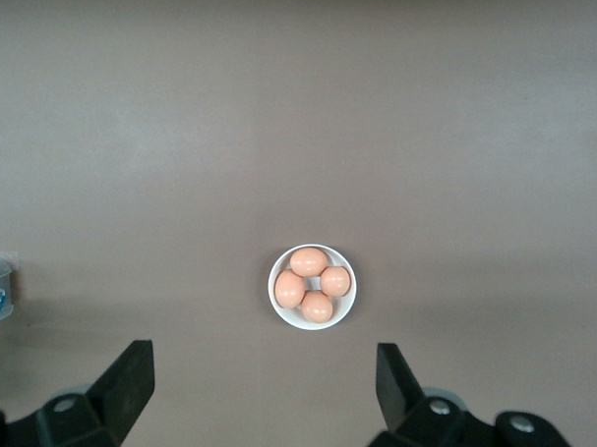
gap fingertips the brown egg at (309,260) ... 35.2 cm.
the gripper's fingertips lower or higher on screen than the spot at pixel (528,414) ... Higher.
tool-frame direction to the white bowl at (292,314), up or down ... Down.
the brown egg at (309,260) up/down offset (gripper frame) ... Down: 4.6 cm.
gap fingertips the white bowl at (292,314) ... 37.4 cm.
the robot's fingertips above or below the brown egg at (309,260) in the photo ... Below.
